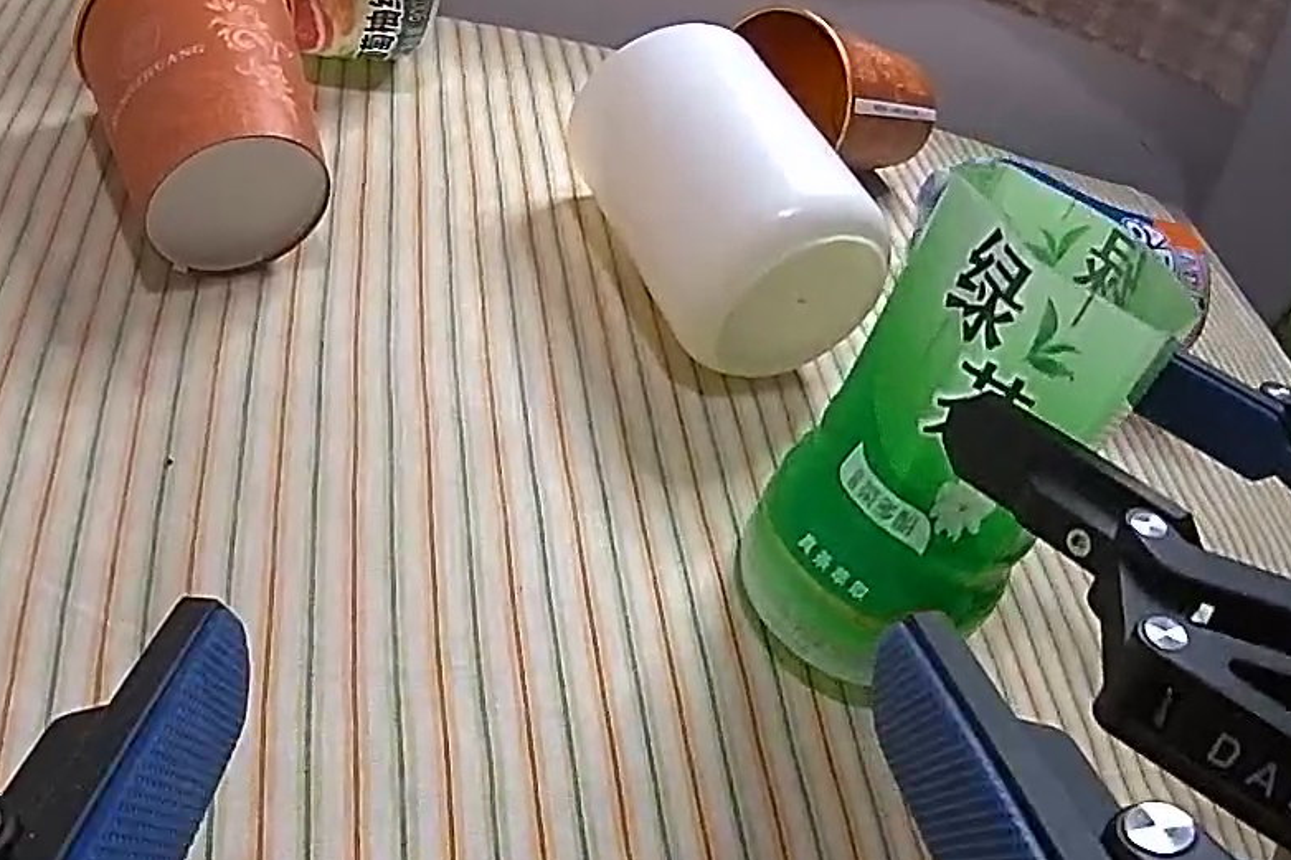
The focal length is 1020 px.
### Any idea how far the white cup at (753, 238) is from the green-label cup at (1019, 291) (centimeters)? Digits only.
10.3

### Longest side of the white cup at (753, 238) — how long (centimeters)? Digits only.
11.3

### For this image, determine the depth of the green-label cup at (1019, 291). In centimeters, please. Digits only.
17.2

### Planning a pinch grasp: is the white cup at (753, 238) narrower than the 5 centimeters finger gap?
no

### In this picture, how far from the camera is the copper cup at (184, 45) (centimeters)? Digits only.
25.3

